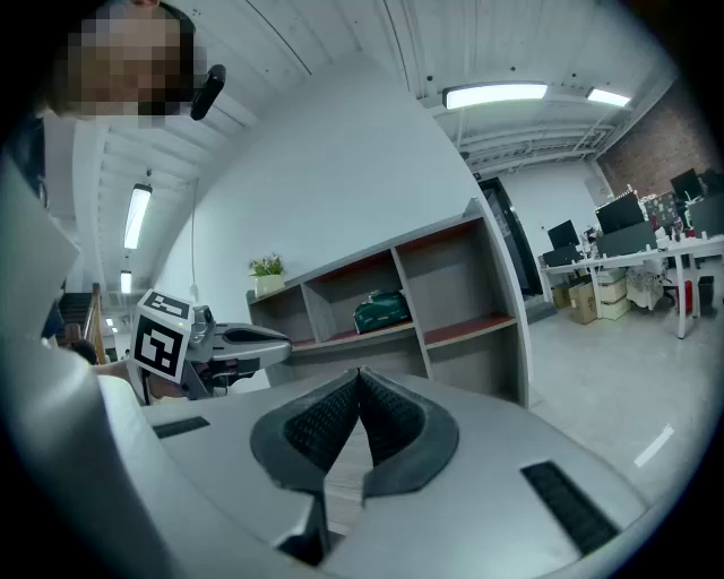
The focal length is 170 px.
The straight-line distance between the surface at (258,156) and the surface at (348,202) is 33.6 in.
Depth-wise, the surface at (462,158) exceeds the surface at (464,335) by 4.1 in.
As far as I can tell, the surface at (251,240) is 32.7 in from the camera.
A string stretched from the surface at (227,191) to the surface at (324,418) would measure 60.4 in.
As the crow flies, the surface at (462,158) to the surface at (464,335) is 23.6 in.
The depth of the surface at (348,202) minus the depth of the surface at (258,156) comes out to -8.9 in.
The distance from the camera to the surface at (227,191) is 38.1 in.
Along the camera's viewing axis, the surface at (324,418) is 2.7 in out.
